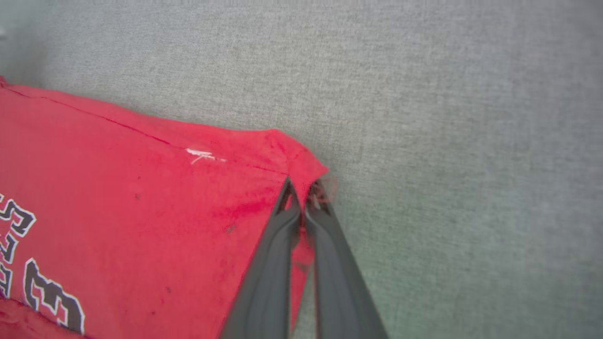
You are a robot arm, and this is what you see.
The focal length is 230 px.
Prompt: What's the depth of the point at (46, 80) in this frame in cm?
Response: 20.1

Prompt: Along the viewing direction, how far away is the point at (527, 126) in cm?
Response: 10.2

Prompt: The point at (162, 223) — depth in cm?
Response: 14.1

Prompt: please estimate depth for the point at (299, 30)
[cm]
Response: 14.1

